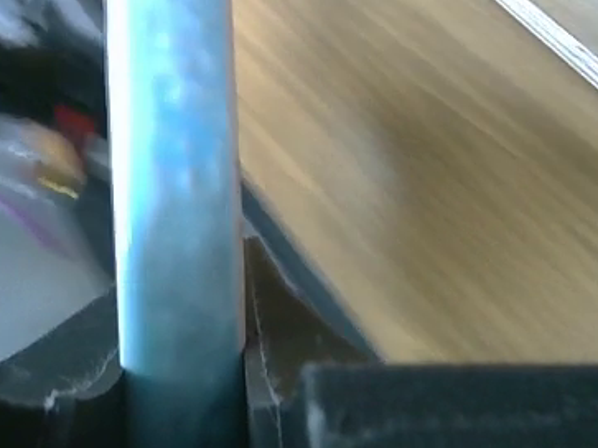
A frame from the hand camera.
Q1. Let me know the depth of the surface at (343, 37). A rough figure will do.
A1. Maybe 34cm.

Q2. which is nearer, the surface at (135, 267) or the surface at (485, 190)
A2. The surface at (135, 267) is in front.

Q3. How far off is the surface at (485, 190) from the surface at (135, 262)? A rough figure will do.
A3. 24cm

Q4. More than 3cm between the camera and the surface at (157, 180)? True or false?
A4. True.

